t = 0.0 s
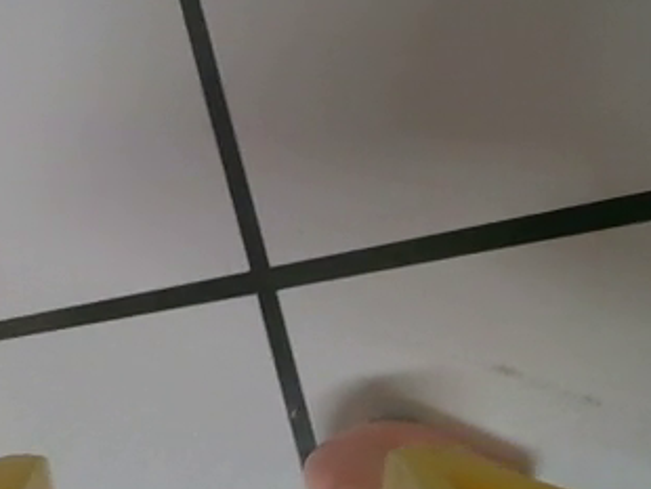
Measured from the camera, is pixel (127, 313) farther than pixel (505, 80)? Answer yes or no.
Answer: Yes.
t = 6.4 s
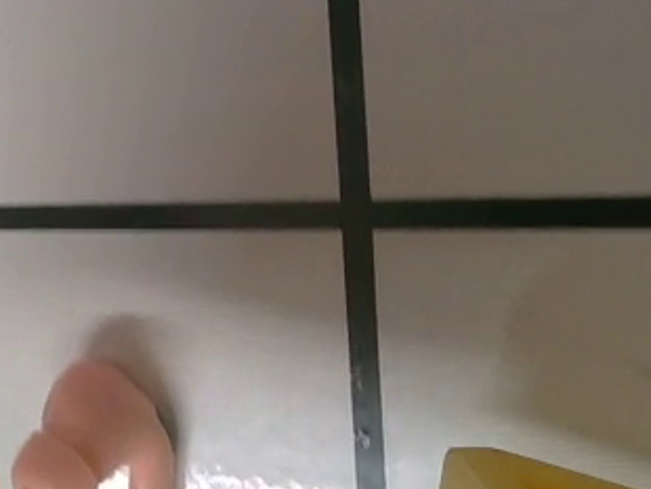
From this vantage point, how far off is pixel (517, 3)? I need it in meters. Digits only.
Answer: 0.098
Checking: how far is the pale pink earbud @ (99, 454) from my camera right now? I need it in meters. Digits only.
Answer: 0.117
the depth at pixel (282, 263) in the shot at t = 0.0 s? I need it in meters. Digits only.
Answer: 0.138
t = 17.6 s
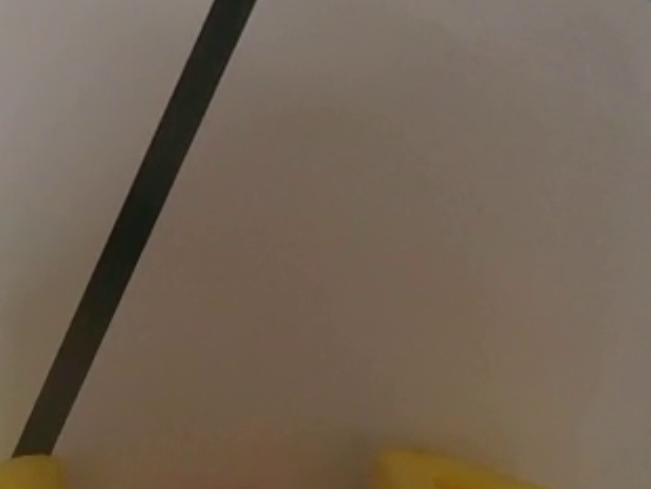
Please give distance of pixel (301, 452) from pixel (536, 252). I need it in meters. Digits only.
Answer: 0.034
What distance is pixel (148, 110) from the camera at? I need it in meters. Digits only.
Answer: 0.084
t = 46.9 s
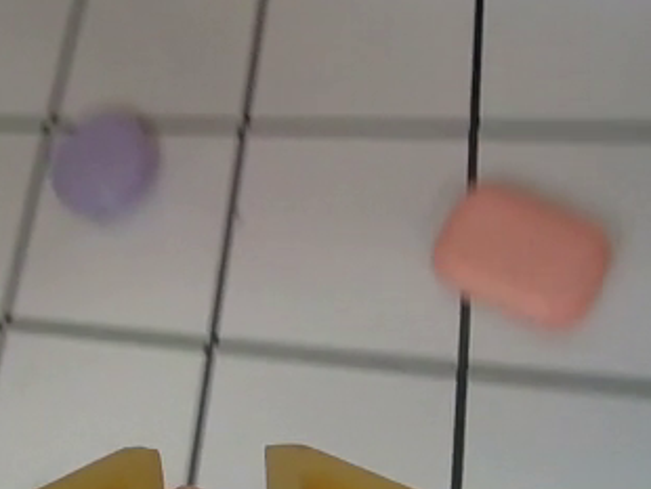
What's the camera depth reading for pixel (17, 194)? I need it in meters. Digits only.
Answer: 0.383
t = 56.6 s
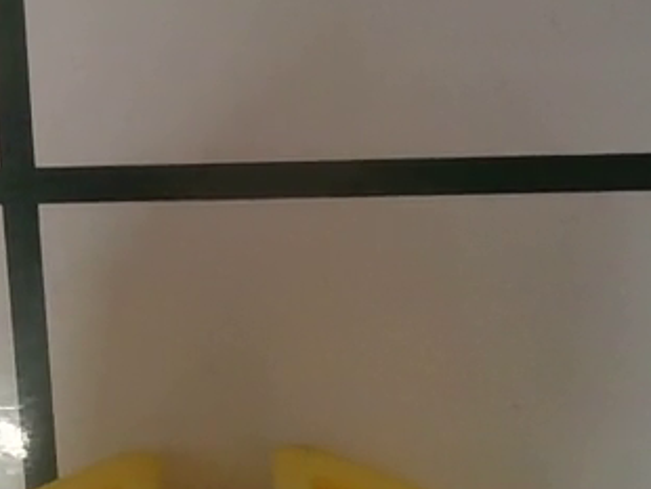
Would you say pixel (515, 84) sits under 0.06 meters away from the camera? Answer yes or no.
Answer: No.
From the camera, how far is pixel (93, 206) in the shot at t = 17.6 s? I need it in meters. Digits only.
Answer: 0.086
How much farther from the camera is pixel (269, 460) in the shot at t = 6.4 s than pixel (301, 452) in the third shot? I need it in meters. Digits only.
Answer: 0.024
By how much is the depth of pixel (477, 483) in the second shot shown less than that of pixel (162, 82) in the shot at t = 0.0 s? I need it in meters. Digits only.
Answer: 0.054
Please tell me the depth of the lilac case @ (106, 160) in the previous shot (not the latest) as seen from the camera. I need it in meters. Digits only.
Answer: 0.362
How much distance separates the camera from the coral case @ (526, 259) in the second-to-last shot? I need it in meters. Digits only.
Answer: 0.316
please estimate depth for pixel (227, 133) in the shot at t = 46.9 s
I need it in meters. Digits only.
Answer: 0.375
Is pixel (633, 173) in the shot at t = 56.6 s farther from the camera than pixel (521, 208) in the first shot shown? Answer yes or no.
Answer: No.
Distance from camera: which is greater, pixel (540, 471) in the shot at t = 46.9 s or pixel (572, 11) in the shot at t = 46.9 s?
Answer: pixel (572, 11) in the shot at t = 46.9 s
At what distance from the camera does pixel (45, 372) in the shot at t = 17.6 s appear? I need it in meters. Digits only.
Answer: 0.090
